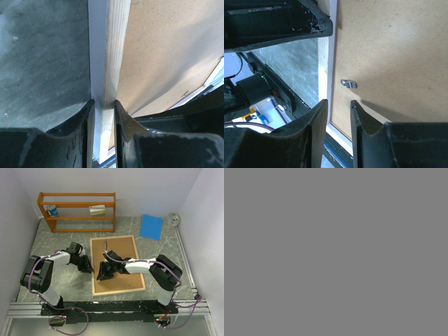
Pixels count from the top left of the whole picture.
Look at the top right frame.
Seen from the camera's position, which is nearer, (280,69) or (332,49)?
(332,49)

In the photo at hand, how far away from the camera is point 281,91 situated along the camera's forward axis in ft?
1.111

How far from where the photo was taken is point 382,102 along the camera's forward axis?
0.135m

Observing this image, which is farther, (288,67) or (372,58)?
(288,67)

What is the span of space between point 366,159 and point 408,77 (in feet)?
0.238

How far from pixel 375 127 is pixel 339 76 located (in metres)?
0.094

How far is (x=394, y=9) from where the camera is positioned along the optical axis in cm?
9.1

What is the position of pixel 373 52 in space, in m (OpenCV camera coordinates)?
(0.030, -0.025, 0.119)

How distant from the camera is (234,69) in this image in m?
0.599

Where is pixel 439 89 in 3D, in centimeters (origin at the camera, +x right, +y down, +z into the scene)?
(6.9, 0.4, 9.6)

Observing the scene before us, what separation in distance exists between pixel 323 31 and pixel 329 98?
0.096 meters

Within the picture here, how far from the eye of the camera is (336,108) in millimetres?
201

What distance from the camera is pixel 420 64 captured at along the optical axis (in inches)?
3.81

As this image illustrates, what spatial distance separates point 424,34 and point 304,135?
8.7cm

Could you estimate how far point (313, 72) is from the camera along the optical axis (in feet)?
0.724

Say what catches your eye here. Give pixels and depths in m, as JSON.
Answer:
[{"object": "brown backing board", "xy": [411, 52], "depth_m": 0.098}]

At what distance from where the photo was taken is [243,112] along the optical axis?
1.069 feet

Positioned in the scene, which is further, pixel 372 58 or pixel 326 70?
pixel 326 70
